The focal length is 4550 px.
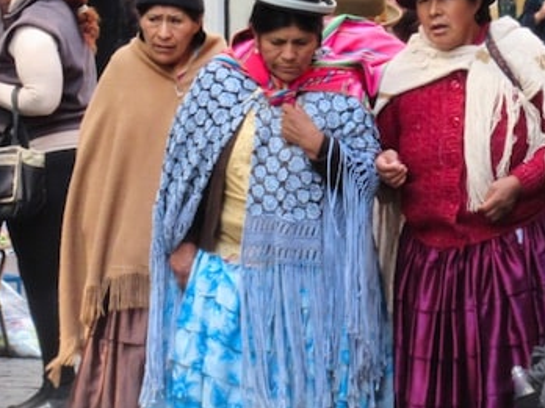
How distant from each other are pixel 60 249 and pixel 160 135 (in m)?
2.05

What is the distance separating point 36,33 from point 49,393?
1.69 meters

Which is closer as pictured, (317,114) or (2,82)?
(317,114)

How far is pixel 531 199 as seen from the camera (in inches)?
544

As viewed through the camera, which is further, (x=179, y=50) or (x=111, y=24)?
(x=111, y=24)

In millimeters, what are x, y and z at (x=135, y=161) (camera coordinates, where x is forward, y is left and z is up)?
(15863, 477, 147)

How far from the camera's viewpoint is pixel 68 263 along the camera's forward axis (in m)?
16.3

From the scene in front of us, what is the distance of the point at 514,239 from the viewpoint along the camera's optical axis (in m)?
13.9

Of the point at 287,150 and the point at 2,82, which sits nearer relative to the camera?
the point at 287,150

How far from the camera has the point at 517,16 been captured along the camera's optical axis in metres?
37.3

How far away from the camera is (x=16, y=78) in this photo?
17.6 metres

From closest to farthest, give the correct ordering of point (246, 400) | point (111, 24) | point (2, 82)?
point (246, 400) → point (2, 82) → point (111, 24)

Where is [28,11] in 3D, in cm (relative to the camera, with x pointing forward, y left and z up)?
(1758, 94, 74)

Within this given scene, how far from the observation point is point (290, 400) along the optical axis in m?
14.0

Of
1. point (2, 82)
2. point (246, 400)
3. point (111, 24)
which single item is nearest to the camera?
point (246, 400)

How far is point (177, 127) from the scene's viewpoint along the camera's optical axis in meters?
14.2

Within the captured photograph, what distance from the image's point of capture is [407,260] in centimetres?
1417

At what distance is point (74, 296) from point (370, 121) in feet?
8.60

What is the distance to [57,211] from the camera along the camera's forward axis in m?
18.0

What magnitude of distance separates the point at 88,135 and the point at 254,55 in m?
1.80

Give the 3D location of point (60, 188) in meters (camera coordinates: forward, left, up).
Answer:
(17.92, 0.83, 0.06)

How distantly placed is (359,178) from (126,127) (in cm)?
206

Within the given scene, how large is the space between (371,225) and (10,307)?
777cm
